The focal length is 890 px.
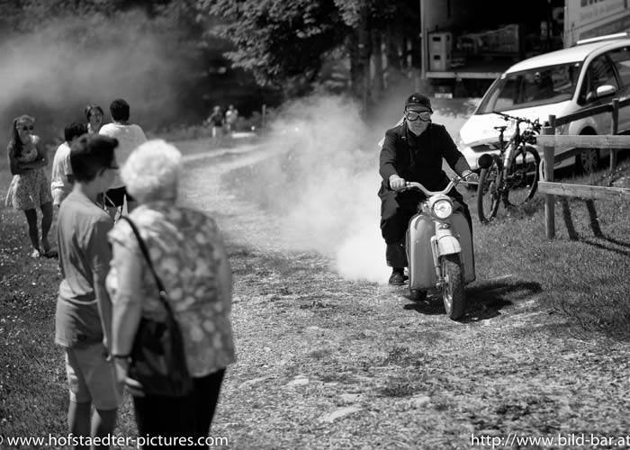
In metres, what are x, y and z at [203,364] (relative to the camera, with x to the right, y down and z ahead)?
(-0.46, 0.58, 3.68)

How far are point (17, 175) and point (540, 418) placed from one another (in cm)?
849

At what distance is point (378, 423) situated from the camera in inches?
202

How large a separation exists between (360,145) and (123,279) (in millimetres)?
14584

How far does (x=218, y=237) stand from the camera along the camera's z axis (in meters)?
3.79

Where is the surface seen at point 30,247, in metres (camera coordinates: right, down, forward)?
(-4.02, 0.31, 12.52)

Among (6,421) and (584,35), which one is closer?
(6,421)

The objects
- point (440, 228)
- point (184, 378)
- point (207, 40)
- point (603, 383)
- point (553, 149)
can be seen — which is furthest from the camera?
point (207, 40)

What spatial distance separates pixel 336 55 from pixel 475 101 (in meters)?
10.4

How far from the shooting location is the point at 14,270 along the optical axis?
10836mm

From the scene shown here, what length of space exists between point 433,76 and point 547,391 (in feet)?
47.0

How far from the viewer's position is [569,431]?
4.77 metres

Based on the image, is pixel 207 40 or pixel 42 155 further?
pixel 207 40

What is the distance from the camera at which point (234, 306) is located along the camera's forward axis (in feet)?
27.7

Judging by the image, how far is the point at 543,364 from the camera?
594 cm

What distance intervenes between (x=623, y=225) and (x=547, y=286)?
226 centimetres

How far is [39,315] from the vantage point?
28.3 feet

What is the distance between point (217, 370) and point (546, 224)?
6.90 meters

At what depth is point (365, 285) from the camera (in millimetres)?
8922

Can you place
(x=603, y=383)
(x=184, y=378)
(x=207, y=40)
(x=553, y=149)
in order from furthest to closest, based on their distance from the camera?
(x=207, y=40)
(x=553, y=149)
(x=603, y=383)
(x=184, y=378)

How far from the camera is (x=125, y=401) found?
6000 millimetres

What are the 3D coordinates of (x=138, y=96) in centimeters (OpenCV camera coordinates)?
(-850, -617, 4269)

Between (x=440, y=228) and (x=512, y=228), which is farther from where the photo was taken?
(x=512, y=228)
